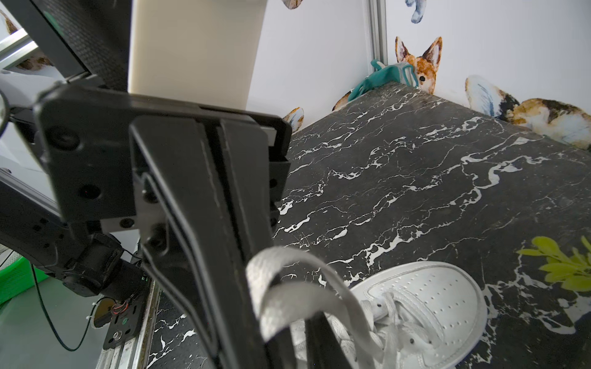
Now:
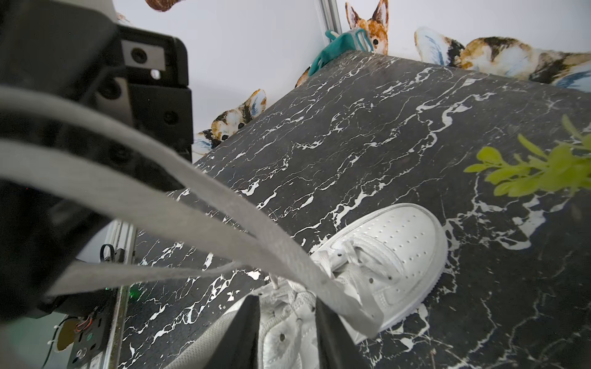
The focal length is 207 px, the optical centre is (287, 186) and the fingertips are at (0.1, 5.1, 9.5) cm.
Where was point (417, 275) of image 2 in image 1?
[456, 343]
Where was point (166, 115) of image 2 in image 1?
[271, 182]
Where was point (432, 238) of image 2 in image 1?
[474, 308]
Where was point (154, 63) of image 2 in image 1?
[269, 141]
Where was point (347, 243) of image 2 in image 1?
[388, 295]
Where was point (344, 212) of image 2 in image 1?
[378, 253]
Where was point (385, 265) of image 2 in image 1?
[427, 328]
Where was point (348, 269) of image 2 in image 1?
[389, 324]
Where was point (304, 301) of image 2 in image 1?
[349, 350]
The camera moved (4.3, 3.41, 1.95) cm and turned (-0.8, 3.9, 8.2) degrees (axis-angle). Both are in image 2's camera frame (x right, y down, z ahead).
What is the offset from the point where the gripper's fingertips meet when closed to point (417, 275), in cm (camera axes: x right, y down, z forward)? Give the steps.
In image 1: (456, 343)
Lens distortion: small
With the camera's turn undone = (456, 343) rotated by (0.8, -3.9, -8.2) degrees = (451, 307)
Shift in x = 451 - 417 = 34 px
Pixels from centre = 451 - 287 = 164 px
Depth = (focal length * move right - pixels from centre * move ahead) / shift = (207 * 4.3 - 164 * 1.95) / 34 = (890.1 - 319.8) / 34 = 570.3 / 34 = 16.8 cm
Right of the camera ~ 10.7 cm
Down from the camera ~ 6.7 cm
From the fingertips = (right, down, depth) - fingertips = (10.7, 6.7, 16.8) - (0.1, 5.1, 9.5) = (10.6, 1.6, 7.3) cm
Is that point where the fingertips would close? no
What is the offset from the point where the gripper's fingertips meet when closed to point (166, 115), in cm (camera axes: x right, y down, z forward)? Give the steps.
In image 1: (271, 182)
Lens distortion: small
With the camera's turn undone = (271, 182) rotated by (0.8, -3.9, -8.2) degrees = (256, 182)
Shift in x = 256 - 166 = 90 px
Pixels from centre = 256 - 287 = -31 px
Depth = (focal length * move right - pixels from centre * move ahead) / shift = (207 * 4.3 - (-31) * 1.95) / 90 = (890.1 - (-60.45)) / 90 = 950.55 / 90 = 10.6 cm
Right of the camera ~ -6.2 cm
Down from the camera ~ -3.4 cm
From the fingertips = (right, down, depth) - fingertips = (-6.2, -3.4, 10.6) - (0.1, 5.1, 9.5) = (-6.3, -8.5, 1.1) cm
Is that point where the fingertips would close? no
